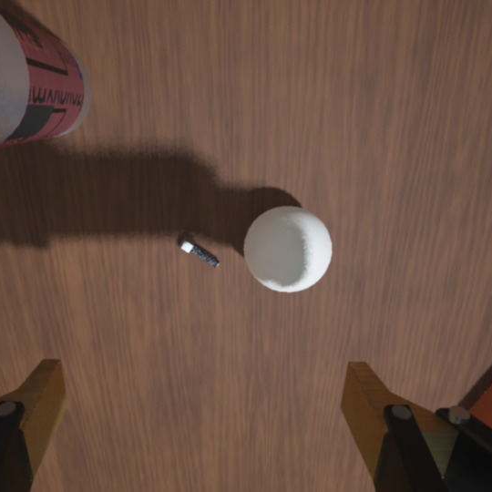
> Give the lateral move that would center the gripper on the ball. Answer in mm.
Right 37 mm
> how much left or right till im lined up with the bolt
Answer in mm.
Left 4 mm
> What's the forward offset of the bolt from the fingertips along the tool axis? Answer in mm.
Roughly 91 mm
